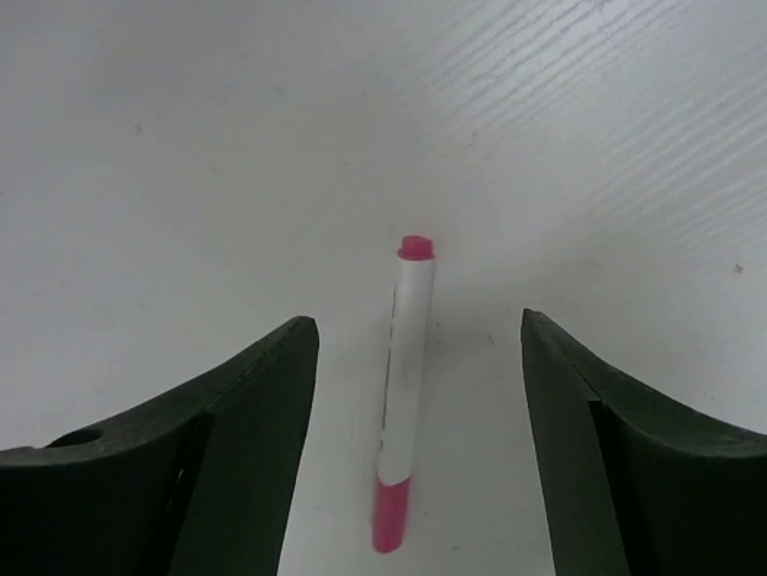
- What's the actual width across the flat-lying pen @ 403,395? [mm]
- About 14 mm.
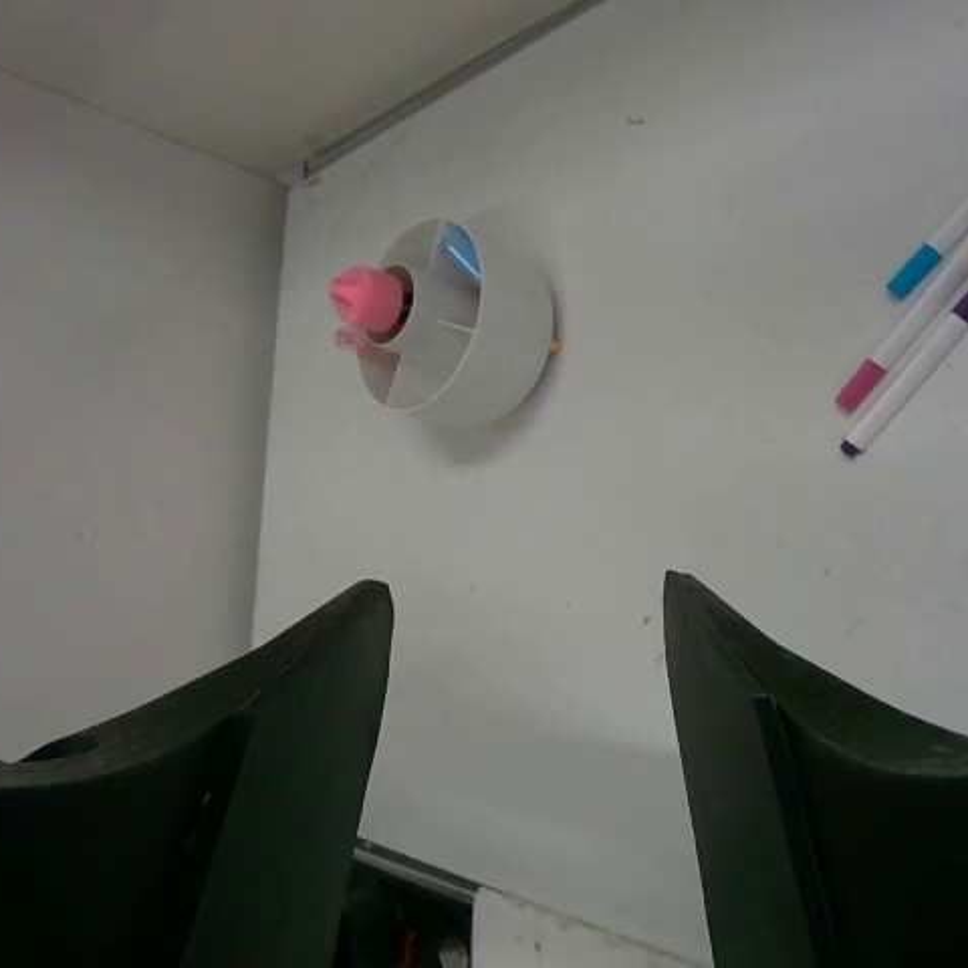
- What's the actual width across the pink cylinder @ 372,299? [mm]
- About 50 mm.
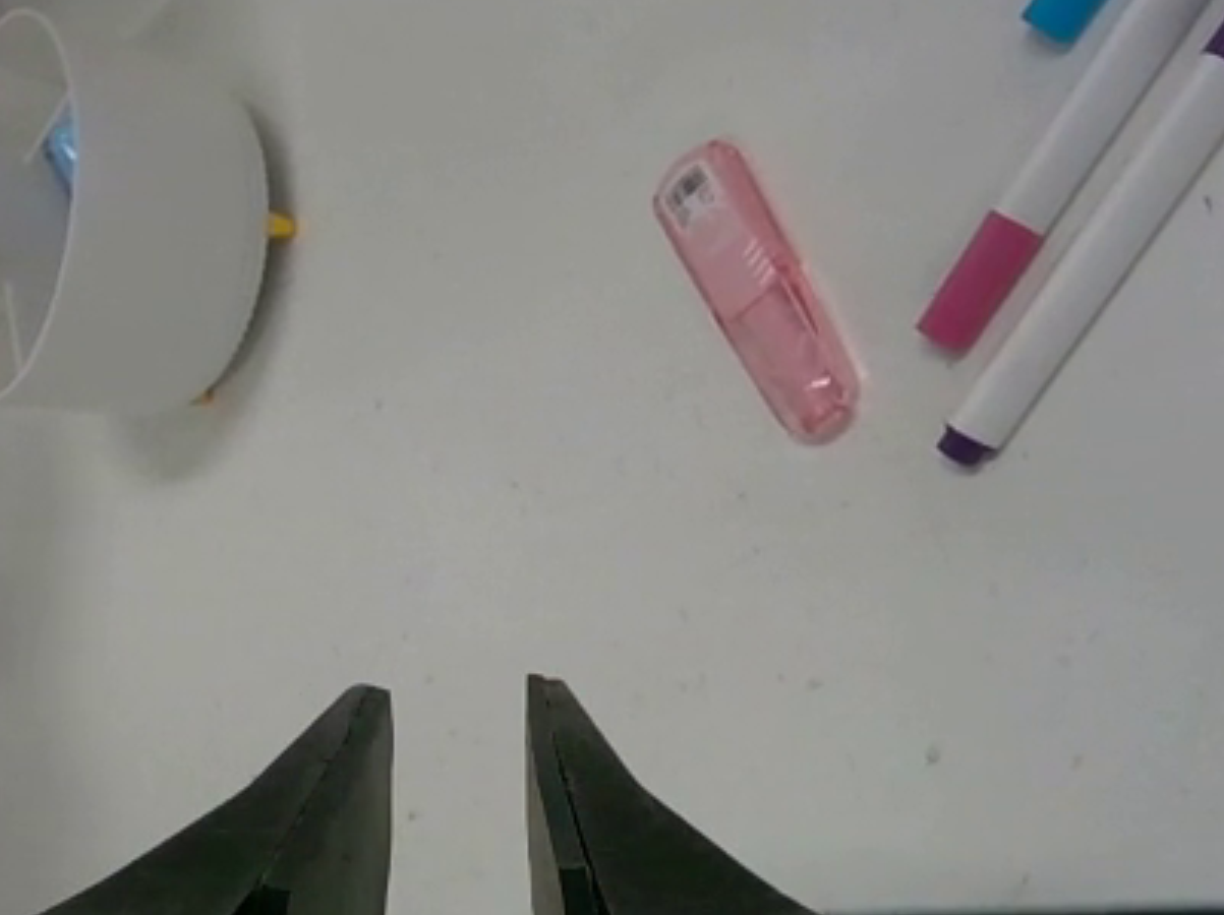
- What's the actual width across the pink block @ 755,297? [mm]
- About 24 mm.
